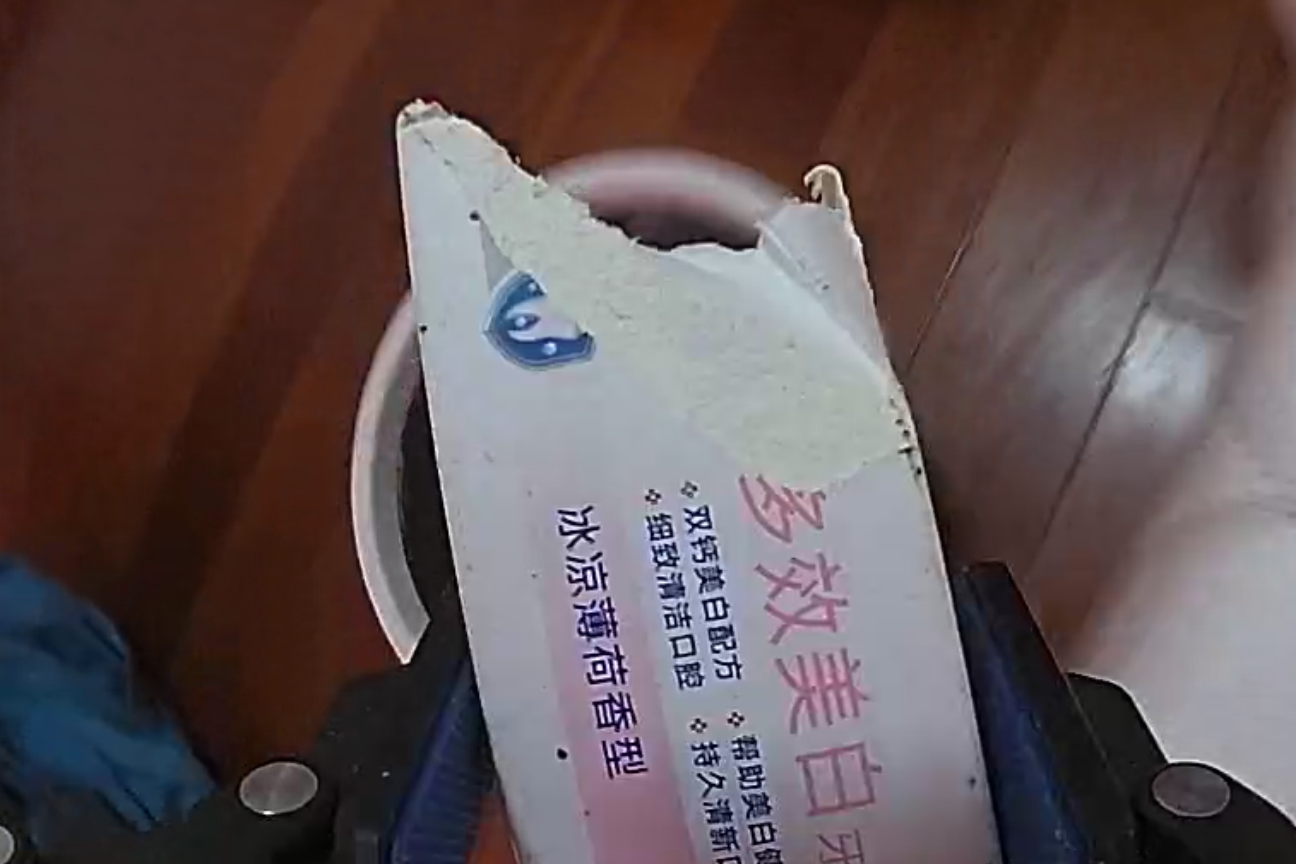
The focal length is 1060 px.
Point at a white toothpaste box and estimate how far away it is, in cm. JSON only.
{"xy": [687, 508], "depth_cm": 10.2}
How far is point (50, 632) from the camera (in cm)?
70.7
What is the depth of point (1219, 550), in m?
0.169
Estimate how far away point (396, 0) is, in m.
0.961
